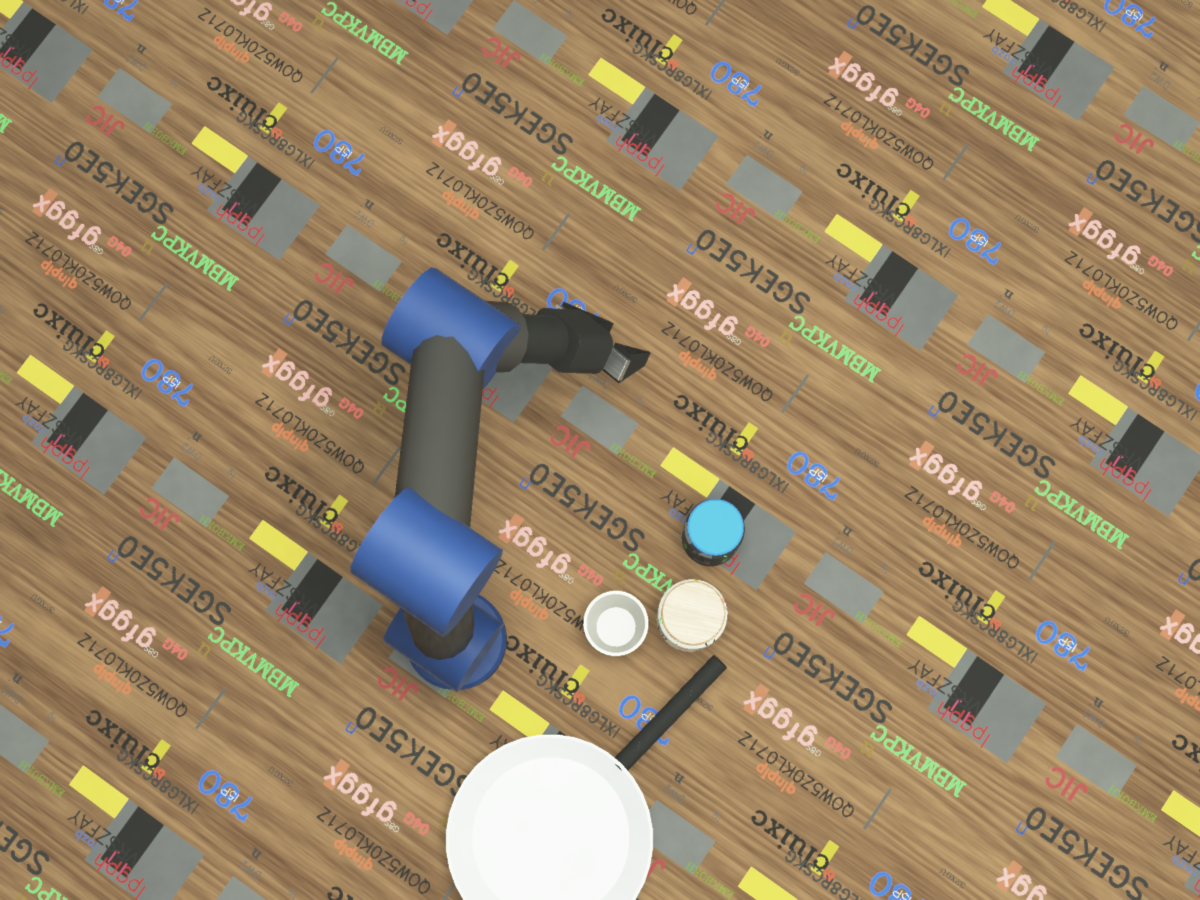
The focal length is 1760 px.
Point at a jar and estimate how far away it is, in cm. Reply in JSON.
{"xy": [691, 615], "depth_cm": 201.6}
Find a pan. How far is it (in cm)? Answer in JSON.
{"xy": [560, 815], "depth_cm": 208.6}
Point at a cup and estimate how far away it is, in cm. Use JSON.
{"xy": [615, 623], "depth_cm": 212.1}
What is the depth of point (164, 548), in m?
2.145
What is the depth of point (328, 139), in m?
2.224
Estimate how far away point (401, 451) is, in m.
1.591
